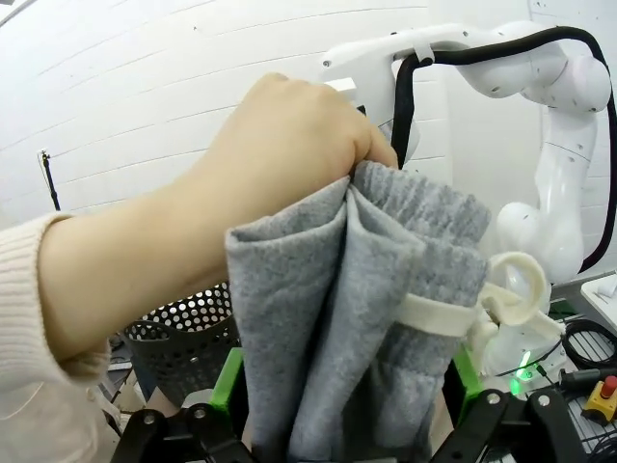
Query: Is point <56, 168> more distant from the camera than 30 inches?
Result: Yes
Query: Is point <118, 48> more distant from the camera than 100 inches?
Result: No
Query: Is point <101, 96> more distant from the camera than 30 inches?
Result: Yes
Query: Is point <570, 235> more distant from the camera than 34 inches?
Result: No
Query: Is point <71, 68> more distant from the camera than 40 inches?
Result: Yes
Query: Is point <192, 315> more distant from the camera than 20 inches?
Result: Yes
